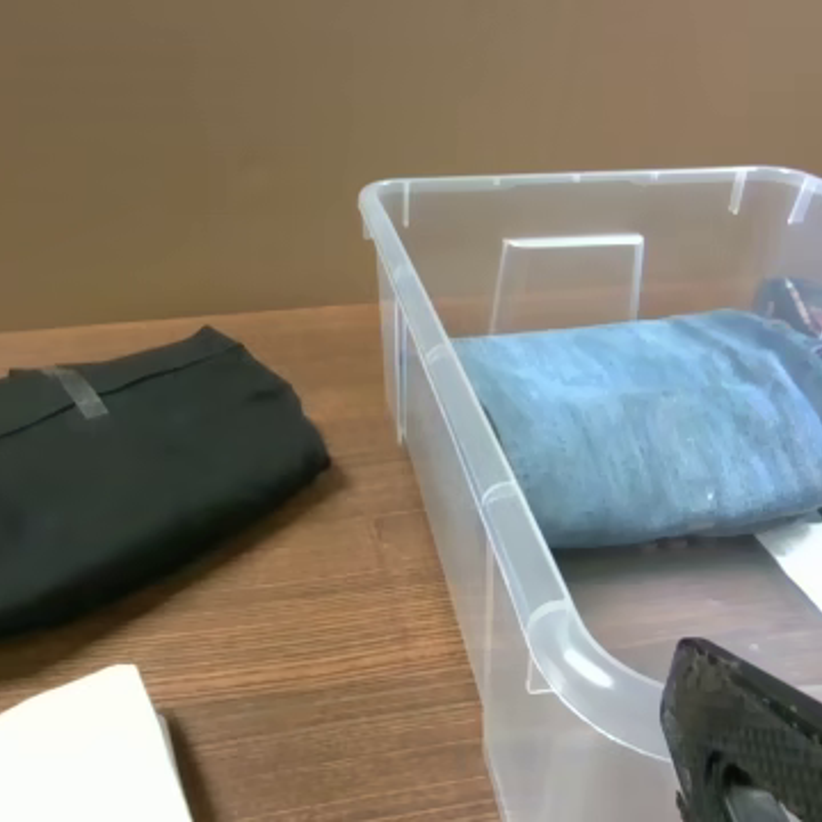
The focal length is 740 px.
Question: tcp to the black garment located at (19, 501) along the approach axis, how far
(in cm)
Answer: 22.0 cm.

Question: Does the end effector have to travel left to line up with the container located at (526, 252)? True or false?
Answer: False.

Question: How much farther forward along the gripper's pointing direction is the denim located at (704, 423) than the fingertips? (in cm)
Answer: 23.7 cm.

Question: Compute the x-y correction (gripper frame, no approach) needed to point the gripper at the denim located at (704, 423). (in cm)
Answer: Right: 18.3 cm, down: 8.4 cm.

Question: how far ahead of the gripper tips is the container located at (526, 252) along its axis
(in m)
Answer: 0.393 m.

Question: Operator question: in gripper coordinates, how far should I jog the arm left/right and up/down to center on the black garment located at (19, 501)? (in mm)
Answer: Left: 137 mm, down: 117 mm.

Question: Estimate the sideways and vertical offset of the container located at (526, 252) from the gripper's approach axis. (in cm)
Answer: Right: 13.3 cm, down: 4.2 cm.

